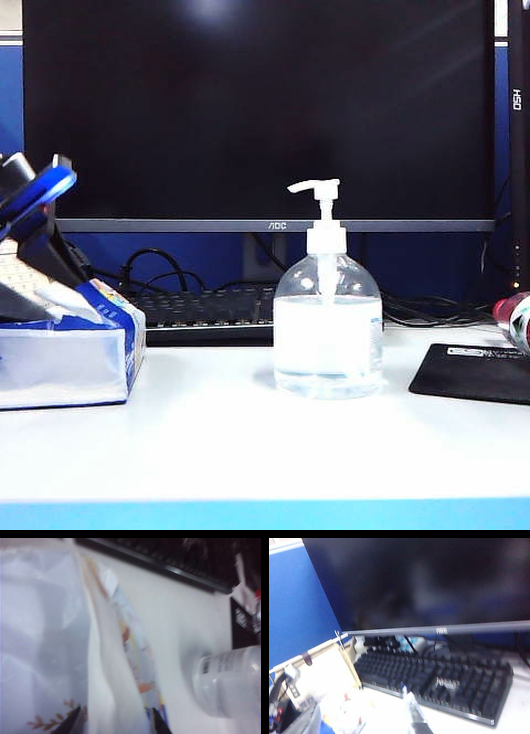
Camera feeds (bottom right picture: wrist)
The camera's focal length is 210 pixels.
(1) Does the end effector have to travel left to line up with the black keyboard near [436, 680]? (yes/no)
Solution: No.
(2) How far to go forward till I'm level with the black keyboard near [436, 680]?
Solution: 27.4 cm.
